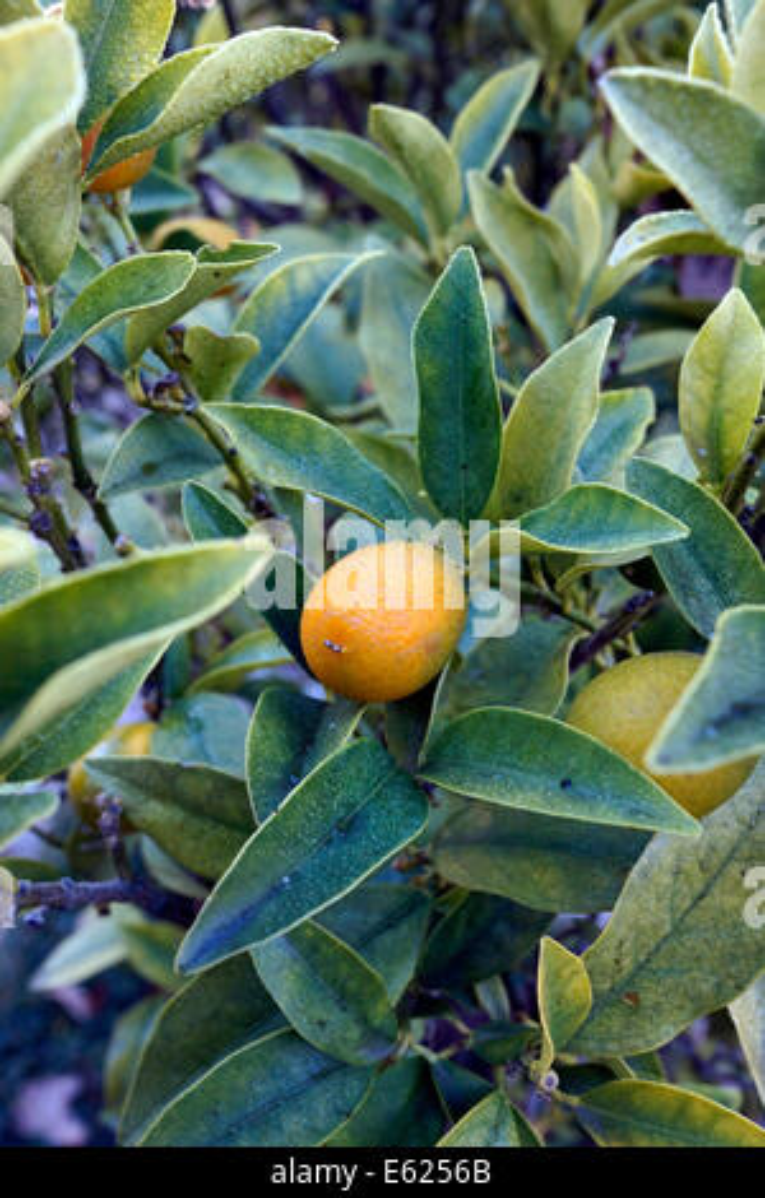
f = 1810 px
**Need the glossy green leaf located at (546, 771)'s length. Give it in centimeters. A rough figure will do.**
Around 5cm, longest side.

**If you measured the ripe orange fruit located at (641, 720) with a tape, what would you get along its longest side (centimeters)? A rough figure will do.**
I'd say 3cm.

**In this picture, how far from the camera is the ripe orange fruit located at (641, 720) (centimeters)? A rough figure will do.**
Maybe 32cm.

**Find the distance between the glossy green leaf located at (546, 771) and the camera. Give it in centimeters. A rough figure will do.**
Around 30cm.

